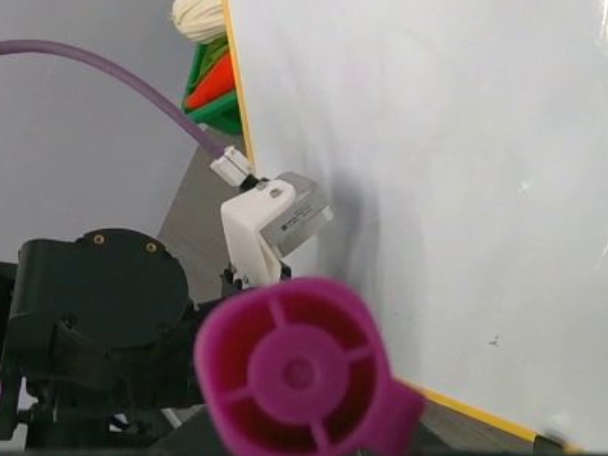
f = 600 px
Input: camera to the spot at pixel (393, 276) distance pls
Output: 34.7cm
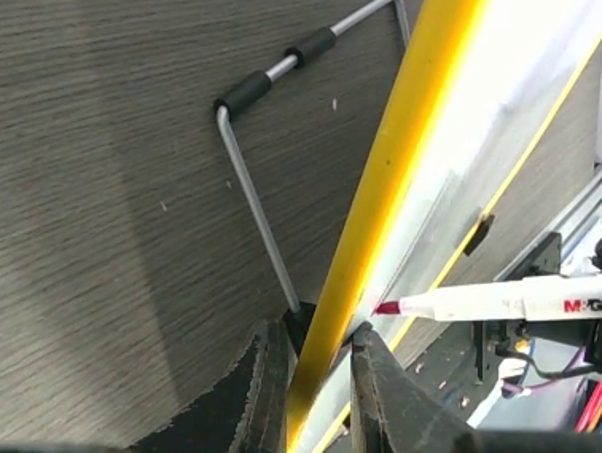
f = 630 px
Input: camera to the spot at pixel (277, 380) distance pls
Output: 10.7cm
